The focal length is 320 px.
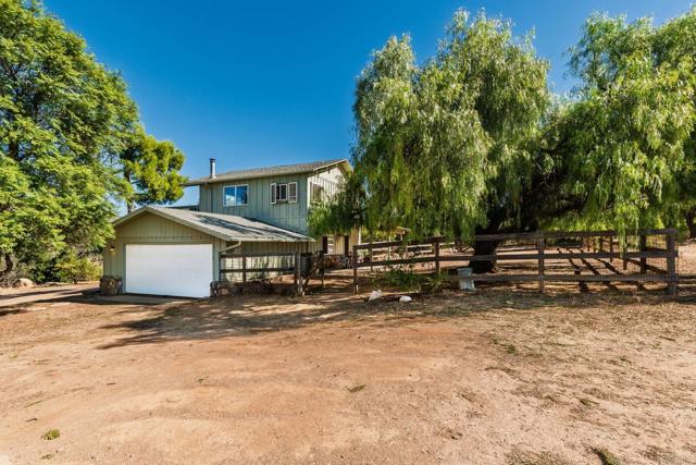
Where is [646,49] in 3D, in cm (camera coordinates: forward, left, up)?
(913, -839, 514)

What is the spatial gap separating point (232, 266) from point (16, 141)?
7.58 metres

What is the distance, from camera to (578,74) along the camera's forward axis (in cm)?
1041

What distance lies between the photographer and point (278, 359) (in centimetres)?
518

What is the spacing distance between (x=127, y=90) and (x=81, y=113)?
271 centimetres

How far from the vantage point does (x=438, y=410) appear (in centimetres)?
335

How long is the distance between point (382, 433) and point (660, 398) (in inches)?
120

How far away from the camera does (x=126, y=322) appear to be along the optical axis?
8961 millimetres

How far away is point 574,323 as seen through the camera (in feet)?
21.4

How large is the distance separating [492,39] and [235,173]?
1642 centimetres

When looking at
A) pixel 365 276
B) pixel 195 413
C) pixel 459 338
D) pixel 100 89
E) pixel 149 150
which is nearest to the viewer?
pixel 195 413

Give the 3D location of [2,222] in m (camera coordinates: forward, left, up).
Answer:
(8.32, 8.84, 0.25)

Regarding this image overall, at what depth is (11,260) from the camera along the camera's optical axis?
1051 centimetres

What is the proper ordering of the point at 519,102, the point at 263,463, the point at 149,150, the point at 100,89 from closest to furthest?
the point at 263,463 → the point at 519,102 → the point at 100,89 → the point at 149,150

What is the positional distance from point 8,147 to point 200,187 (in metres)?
10.7

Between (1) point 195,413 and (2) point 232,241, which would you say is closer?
(1) point 195,413

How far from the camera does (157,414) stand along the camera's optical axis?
138 inches

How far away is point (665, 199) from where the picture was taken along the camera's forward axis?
886 centimetres

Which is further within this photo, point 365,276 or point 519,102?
point 365,276

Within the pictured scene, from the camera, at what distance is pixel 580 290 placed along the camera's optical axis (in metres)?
9.44

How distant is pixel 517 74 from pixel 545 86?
1.01 m

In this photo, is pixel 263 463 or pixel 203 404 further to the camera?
pixel 203 404

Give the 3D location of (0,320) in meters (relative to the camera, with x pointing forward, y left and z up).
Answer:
(9.59, 10.25, -2.60)
